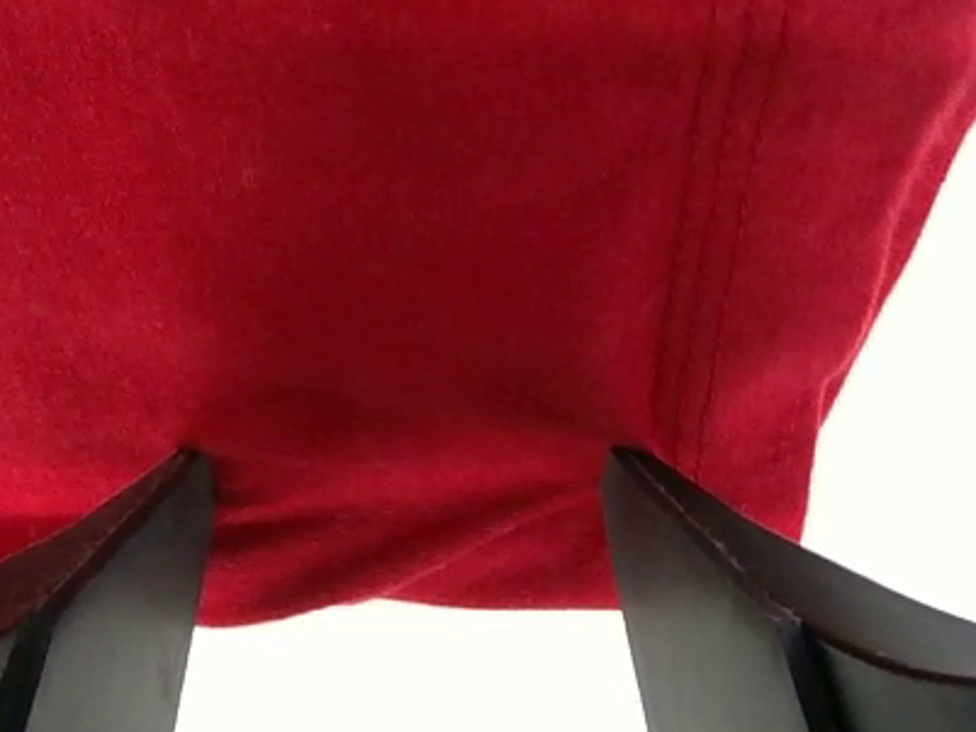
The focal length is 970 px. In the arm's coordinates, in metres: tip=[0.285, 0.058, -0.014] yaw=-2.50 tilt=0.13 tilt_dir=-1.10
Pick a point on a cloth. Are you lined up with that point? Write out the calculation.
Cloth: pixel (393, 115)
Spot straight below the gripper: (403, 455)
Error right in the picture ≈ 0.000 m
Error up in the picture ≈ 0.061 m
Picture right, in the arm's axes = (cos(yaw), sin(yaw)) = (cos(-2.50), sin(-2.50)) = (-0.801, -0.598)
Picture up, in the arm's axes = (-sin(yaw), cos(yaw)) = (0.598, -0.801)
Move = error right · picture right + error up · picture up = 0.000 · (-0.801, -0.598) + 0.061 · (0.598, -0.801) = (0.036, -0.049) m
New position = tip + move = (0.285, 0.058) + (0.036, -0.049) = (0.321, 0.009) m
Length of the move = √(0.036² + (-0.049)²) = 0.061 m
Lined up (within 0.02 m)? 0.061 ≥ 0.02, so no
